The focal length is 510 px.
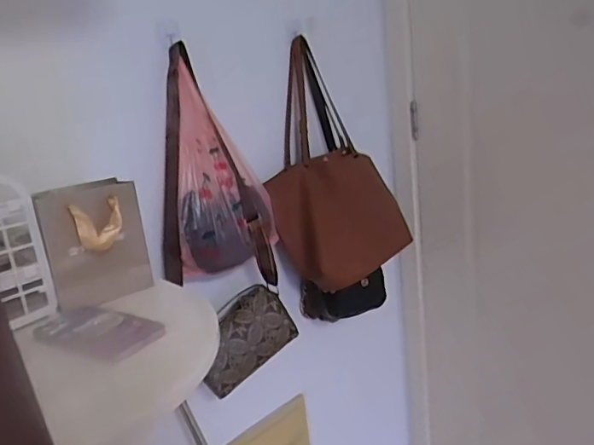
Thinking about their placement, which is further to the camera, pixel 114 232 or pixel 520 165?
pixel 520 165

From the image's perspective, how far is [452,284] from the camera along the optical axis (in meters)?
1.544

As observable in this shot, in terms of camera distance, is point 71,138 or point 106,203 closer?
point 106,203

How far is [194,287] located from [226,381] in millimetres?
296

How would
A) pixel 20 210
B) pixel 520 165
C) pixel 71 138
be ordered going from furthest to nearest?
pixel 520 165 → pixel 71 138 → pixel 20 210

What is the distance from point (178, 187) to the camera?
3.285ft

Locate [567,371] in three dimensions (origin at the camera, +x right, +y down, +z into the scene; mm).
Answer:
(711, 391, 1330)

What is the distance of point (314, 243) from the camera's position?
3.931 feet

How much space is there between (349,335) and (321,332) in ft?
0.339

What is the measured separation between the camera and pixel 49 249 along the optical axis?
0.663m

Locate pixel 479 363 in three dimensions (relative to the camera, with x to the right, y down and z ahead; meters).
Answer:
(0.555, 0.431, 1.545)

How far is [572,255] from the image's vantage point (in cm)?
118.6

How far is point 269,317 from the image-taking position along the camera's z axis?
3.539 ft

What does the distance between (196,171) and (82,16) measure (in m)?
0.411

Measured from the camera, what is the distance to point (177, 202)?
996mm

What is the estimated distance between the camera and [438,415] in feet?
5.529

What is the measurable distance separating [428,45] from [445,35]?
0.206 ft

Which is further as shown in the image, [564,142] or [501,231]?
[501,231]

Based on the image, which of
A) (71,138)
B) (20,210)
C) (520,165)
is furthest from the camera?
(520,165)

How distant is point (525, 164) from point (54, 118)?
1103 millimetres

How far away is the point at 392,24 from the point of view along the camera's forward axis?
5.290 ft

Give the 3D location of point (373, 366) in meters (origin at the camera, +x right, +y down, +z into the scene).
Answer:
(0.269, 0.509, 1.782)

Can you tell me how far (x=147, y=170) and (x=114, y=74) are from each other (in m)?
0.214
